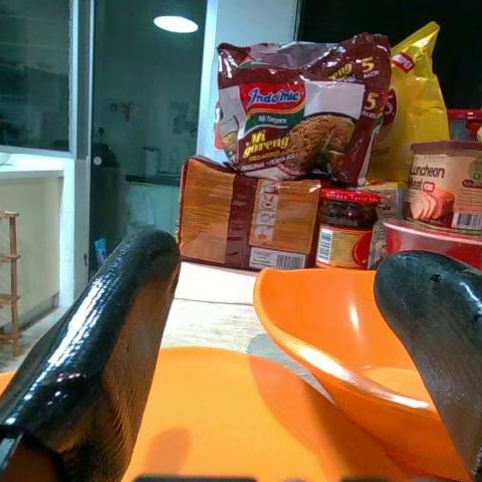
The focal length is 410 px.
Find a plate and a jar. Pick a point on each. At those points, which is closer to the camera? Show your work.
Plate: at (228, 412), depth ≈ 19.2 cm
Jar: at (348, 210), depth ≈ 41.5 cm
Depths: 19.2 < 41.5
Closer to the camera: plate
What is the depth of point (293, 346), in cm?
15.6
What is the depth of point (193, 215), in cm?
48.7
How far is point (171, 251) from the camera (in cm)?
9.5
